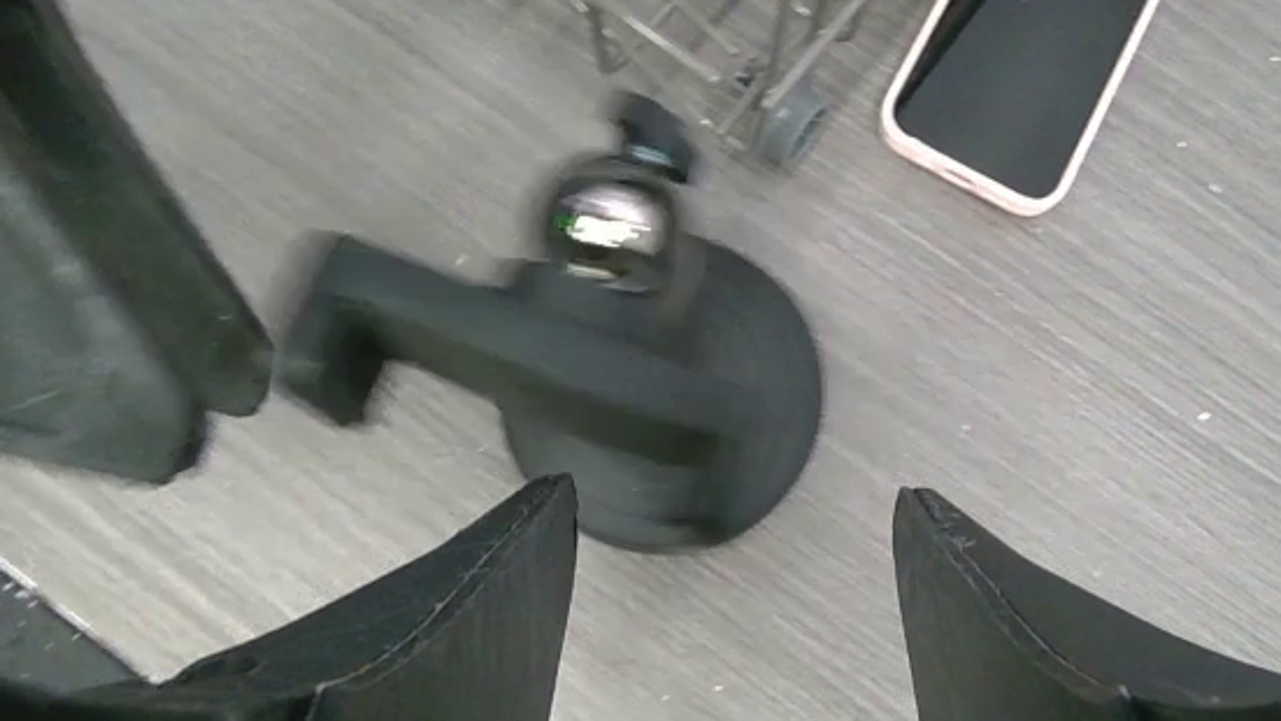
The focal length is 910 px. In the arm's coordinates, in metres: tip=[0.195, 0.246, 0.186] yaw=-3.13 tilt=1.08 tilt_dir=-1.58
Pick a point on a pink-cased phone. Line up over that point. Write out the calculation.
Pink-cased phone: pixel (1026, 205)
Where the gripper would land: (719, 549)
Offset right in the image ≈ 0.110 m
Offset up in the image ≈ 0.126 m
Image right, in the arm's axes = (cos(yaw), sin(yaw)) = (cos(-3.13), sin(-3.13)) = (-1.000, -0.012)
Image up, in the arm's axes = (-sin(yaw), cos(yaw)) = (0.012, -1.000)
Move = offset right * image right + offset up * image up = 0.110 * (-1.000, -0.012) + 0.126 * (0.012, -1.000) = (-0.108, -0.127) m
Goal = tip + move = (0.195, 0.246) + (-0.108, -0.127) = (0.087, 0.119) m
Length of the move = sqrt((-0.108)^2 + (-0.127)^2) = 0.167 m
Lined up already (within 0.02 m)? 0.167 >= 0.02, so no
